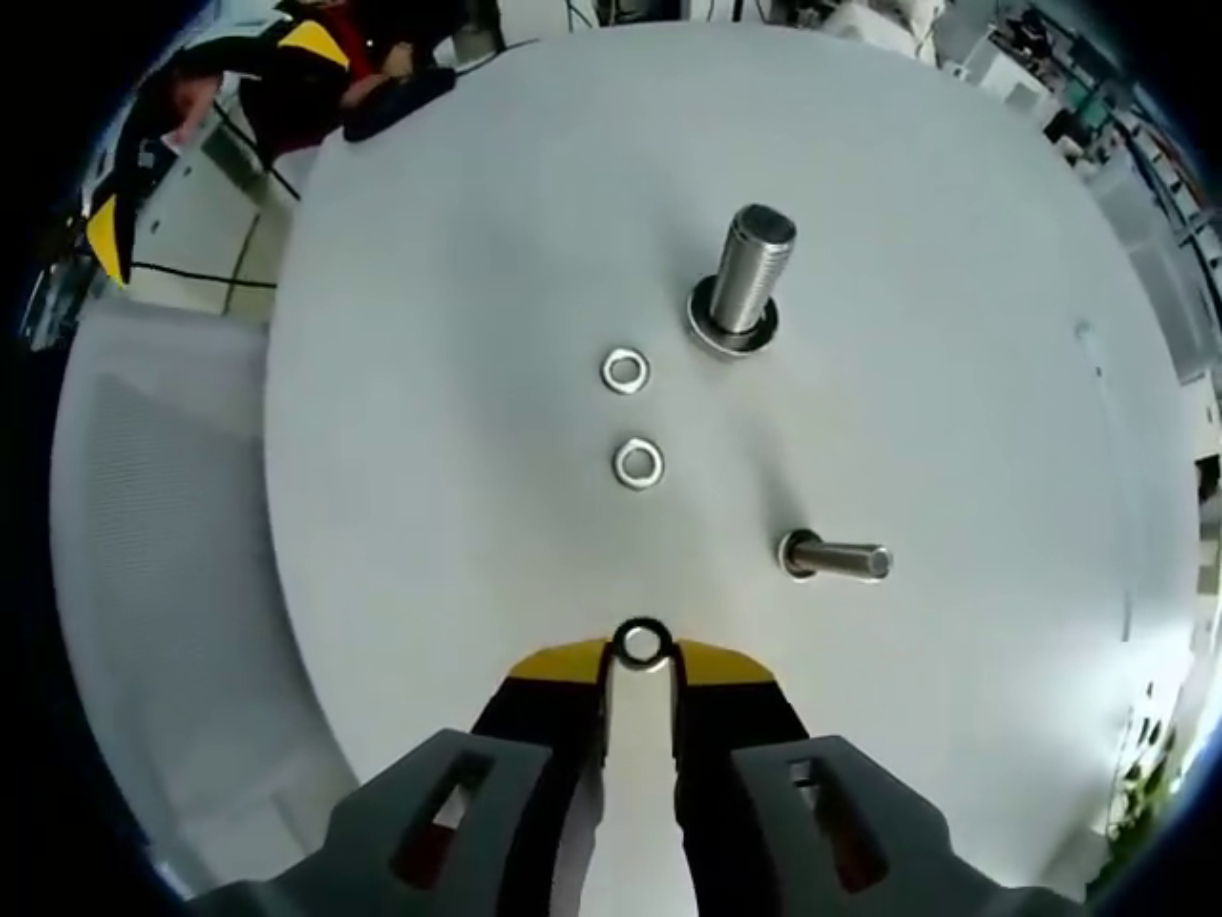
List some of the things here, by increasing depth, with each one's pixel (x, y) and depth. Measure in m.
- small metal bolt: [760, 239]; 0.092 m
- large metal bolt: [734, 312]; 0.128 m
- large metal bolt: [802, 554]; 0.130 m

